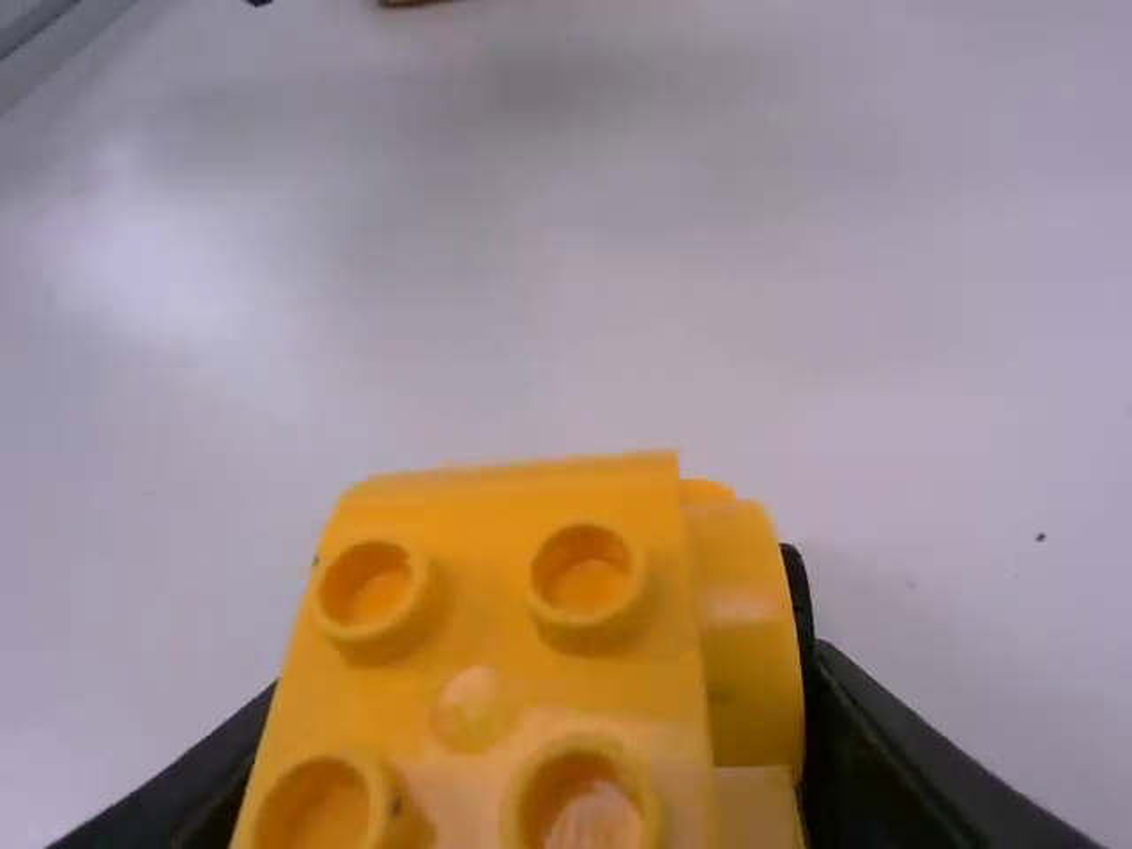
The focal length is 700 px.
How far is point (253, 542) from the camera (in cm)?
13.7
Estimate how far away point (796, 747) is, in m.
0.074
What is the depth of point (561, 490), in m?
0.070
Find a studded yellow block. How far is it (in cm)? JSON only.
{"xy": [533, 658], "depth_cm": 6.0}
